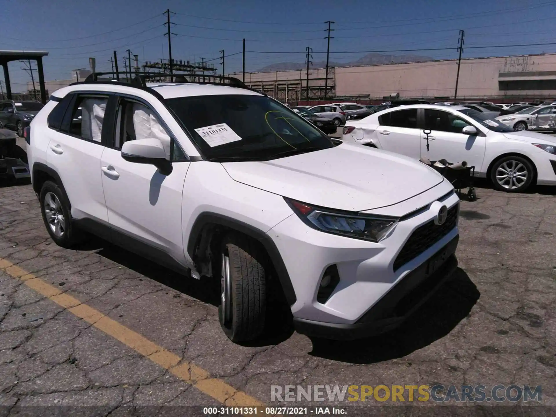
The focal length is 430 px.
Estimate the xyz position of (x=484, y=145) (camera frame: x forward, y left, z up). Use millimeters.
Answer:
(7316, -3515, 1070)

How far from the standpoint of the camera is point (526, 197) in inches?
272

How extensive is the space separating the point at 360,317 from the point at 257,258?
733 millimetres

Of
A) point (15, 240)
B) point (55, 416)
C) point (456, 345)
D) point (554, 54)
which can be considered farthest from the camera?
point (554, 54)

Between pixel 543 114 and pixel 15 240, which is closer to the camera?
pixel 15 240

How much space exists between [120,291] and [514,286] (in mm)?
3455

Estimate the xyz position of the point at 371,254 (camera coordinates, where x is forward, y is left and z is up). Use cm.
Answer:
(240, -52, -26)

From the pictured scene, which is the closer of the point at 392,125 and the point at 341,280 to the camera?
the point at 341,280

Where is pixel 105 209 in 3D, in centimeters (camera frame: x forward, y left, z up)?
(376, 151, -1)

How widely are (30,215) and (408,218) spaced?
18.6ft

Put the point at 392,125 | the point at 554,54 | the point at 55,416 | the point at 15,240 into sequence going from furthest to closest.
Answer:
1. the point at 554,54
2. the point at 392,125
3. the point at 15,240
4. the point at 55,416

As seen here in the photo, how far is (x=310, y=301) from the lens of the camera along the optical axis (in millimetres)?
2453

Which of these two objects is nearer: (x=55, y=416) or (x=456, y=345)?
(x=55, y=416)

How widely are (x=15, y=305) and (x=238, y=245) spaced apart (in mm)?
2148

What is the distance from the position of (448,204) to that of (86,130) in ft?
10.9

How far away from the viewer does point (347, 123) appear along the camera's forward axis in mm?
9367

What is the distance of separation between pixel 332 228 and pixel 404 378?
105 cm

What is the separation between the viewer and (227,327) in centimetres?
297

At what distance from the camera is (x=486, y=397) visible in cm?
245

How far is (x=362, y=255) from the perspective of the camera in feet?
7.84

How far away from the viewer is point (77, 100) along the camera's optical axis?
170 inches

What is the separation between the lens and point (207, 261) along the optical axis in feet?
10.1

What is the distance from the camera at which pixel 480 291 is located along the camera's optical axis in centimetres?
368
